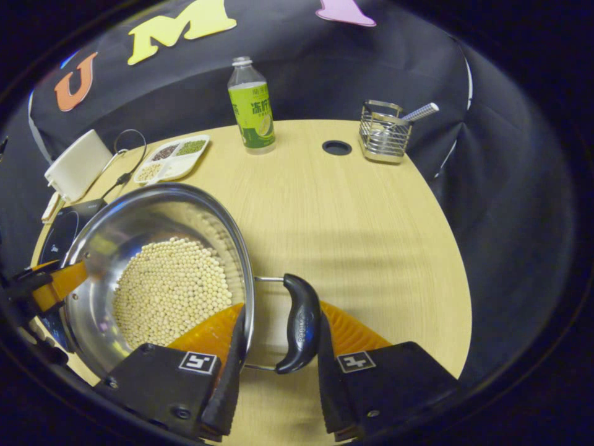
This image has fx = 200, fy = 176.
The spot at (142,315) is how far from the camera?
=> About 15.2 centimetres.
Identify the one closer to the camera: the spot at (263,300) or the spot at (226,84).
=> The nearer one is the spot at (263,300).
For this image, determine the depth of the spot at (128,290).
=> Roughly 16.8 centimetres.
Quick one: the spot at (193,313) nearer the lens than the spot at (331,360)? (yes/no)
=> No.
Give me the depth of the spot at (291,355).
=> The depth is 8.9 centimetres.
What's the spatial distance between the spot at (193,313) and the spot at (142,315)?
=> It's about 7.5 centimetres.
